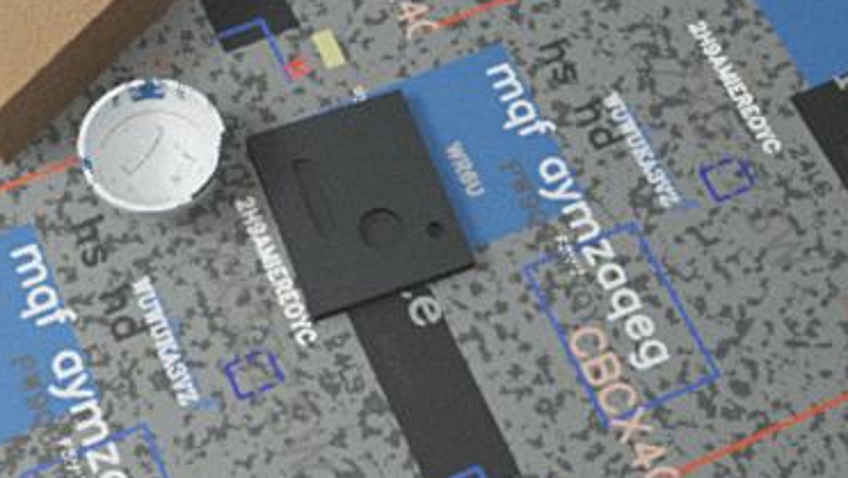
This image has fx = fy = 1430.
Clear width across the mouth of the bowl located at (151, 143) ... 3.4 inches
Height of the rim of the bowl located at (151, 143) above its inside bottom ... 1.9 inches
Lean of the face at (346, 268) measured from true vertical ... 90 degrees
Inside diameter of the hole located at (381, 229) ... 1.2 inches
